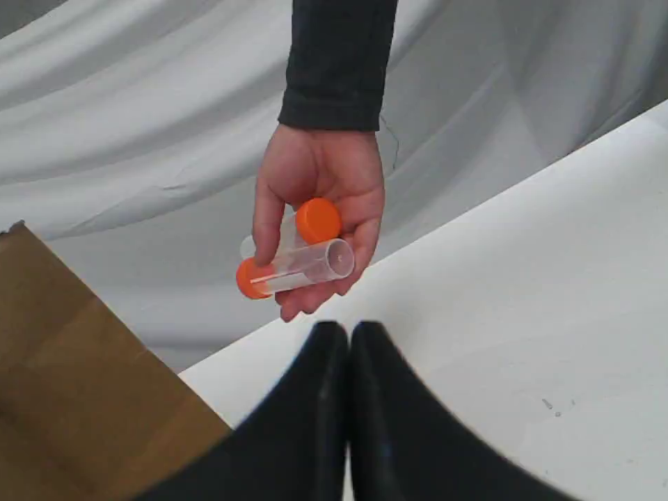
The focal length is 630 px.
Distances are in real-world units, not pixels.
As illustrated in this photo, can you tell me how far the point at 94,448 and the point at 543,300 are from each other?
0.317 metres

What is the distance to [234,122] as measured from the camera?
99.9cm

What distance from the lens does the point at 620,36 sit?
1018 millimetres

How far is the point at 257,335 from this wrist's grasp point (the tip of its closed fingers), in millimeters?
599

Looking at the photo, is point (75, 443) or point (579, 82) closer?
point (75, 443)

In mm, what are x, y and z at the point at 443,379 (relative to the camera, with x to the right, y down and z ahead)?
(80, 94, 469)

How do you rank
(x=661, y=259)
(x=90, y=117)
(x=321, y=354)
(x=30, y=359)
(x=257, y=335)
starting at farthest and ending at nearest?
(x=90, y=117) > (x=257, y=335) > (x=661, y=259) > (x=30, y=359) > (x=321, y=354)

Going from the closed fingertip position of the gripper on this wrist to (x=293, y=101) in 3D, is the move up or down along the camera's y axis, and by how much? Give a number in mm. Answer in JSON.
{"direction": "up", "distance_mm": 119}

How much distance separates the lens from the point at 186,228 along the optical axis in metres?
1.085

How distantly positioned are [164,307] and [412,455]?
44.90 inches

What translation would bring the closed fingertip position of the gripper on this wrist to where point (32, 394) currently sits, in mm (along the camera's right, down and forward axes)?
(-152, 48, 202)

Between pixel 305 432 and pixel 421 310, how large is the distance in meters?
0.489

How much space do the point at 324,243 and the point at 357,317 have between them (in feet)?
0.744

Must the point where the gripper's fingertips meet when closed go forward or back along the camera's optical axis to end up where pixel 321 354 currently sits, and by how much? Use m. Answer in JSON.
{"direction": "back", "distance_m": 0.022}

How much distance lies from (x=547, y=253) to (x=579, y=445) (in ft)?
0.639

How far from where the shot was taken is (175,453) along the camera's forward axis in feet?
1.200

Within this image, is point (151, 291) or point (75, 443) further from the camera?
point (151, 291)

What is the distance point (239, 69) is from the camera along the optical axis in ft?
3.127

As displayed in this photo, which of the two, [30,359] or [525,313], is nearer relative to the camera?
[30,359]

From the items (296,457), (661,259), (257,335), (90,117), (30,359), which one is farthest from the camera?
(90,117)

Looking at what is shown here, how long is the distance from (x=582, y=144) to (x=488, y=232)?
0.586 meters

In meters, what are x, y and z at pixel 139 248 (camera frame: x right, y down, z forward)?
(-0.335, -0.004, 1.104)

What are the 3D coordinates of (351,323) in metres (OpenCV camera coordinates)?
(0.016, 0.070, 0.612)

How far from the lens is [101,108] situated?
3.239 feet

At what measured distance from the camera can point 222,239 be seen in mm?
1097

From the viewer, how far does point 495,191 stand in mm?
1111

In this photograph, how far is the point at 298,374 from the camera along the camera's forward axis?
3.70 inches
